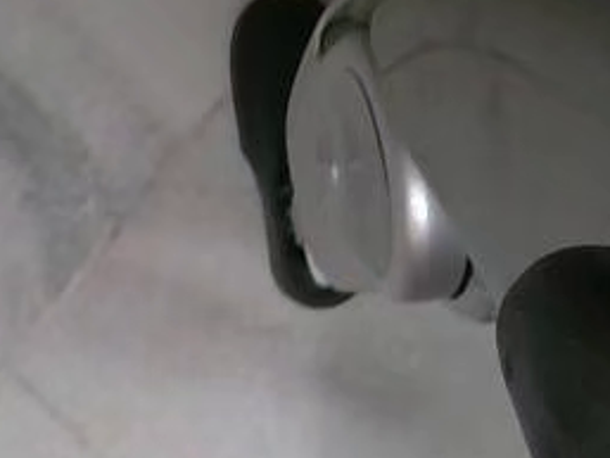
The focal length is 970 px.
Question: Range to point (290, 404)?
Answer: 64.0cm from the camera.

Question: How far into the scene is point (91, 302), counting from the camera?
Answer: Around 61.3cm.

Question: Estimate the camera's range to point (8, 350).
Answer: Roughly 61.2cm.

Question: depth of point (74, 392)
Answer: Estimated at 62.2cm.

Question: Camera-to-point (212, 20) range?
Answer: That's 59.1cm.

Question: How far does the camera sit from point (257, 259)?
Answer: 62.1cm, roughly.

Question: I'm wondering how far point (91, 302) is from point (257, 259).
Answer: ~11.1cm

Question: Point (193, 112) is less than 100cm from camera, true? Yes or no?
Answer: yes

